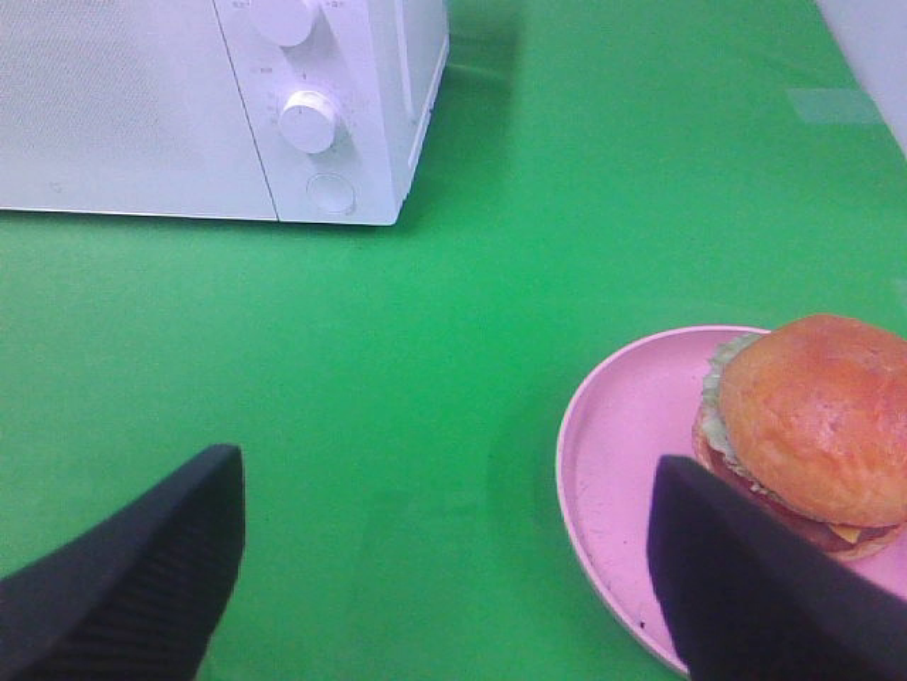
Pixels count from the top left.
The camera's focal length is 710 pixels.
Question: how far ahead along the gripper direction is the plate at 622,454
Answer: about 23.3 cm

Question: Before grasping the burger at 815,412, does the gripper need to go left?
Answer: no

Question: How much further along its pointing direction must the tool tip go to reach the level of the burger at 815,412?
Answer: about 14.5 cm

